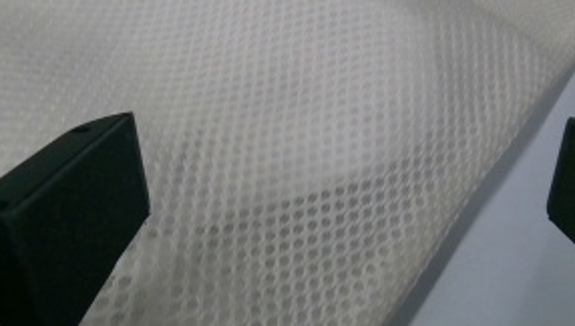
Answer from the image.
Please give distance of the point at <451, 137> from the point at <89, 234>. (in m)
0.112 metres

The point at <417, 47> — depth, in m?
0.152 metres

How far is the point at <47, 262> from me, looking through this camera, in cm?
6.8 centimetres

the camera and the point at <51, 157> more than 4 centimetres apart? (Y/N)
Y

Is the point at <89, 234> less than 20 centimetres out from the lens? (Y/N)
Y

